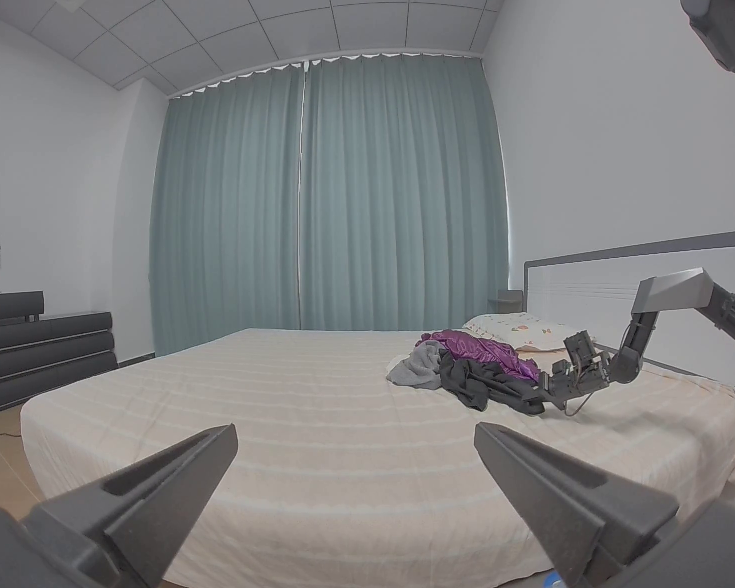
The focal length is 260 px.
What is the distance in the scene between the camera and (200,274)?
206.1 cm

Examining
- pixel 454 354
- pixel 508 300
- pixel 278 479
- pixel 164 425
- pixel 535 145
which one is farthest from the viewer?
pixel 508 300

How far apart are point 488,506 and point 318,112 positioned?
8.500 ft

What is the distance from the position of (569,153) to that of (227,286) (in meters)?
2.57

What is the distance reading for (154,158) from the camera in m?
2.01

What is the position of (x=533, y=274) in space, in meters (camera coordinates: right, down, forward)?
(1.081, -0.133, 1.528)

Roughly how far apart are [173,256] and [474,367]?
2599 mm

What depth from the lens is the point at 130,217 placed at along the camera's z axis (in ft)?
5.98

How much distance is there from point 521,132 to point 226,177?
2.41 m

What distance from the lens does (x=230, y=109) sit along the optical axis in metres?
2.01

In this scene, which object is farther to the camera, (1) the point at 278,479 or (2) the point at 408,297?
(2) the point at 408,297

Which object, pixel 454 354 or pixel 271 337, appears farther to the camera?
pixel 271 337

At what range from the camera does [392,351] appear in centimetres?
115.1

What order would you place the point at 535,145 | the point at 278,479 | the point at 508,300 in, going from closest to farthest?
the point at 278,479 < the point at 535,145 < the point at 508,300

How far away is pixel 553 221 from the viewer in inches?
52.17

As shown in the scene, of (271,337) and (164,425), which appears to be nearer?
(164,425)

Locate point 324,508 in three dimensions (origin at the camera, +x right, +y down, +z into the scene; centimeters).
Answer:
(-5.6, 29.5, 28.8)

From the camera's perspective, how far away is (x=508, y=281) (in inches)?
77.12

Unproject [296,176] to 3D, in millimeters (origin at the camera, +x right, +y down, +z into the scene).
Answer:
(-574, -973, 1994)

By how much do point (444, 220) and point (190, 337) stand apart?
244.3cm

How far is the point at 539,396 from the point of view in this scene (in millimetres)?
498

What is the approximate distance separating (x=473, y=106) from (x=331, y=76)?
1285 millimetres

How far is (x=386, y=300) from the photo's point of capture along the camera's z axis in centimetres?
199.2
